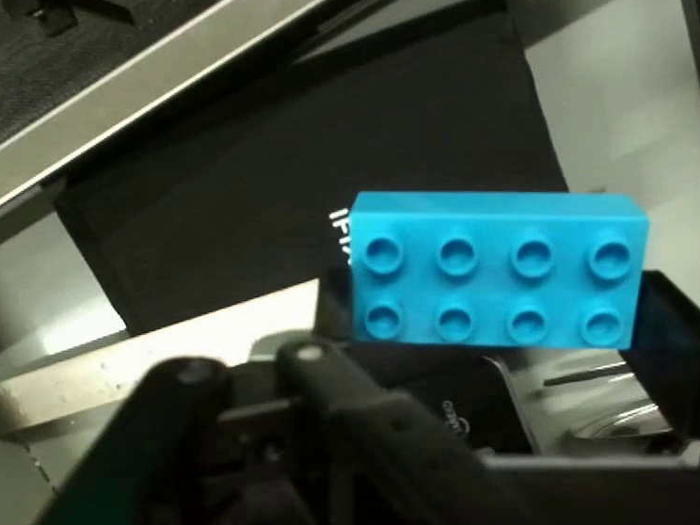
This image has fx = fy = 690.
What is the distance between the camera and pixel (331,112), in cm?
~28.9 cm
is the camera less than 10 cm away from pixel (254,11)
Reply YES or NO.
NO
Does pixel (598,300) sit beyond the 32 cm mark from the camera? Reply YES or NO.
NO
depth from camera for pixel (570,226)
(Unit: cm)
~14.8 cm
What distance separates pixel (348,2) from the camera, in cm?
~27.4 cm
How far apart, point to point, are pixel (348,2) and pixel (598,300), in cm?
~17.3 cm
